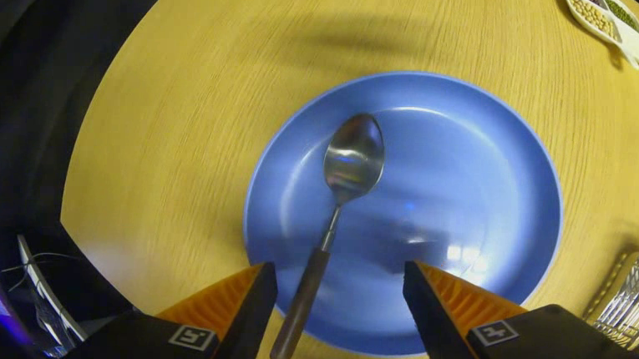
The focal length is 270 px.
Which is closer to where the photo was taken from, the round light-wood counter @ (200, 86) or the round blue plate @ (468, 127)?
round blue plate

For this image, determine the depth of the dark brown handle @ (303, 300). [centimetres] Digits only.
14.9

How far is the point at (266, 17) from where the picture was taken (centimetres)? Digits only.
22.2

Which is closer: the point at (121, 139), the point at (469, 223)?
point at (469, 223)

The point at (180, 250) is how far from the camera (centimetres)? Digits only.
20.6

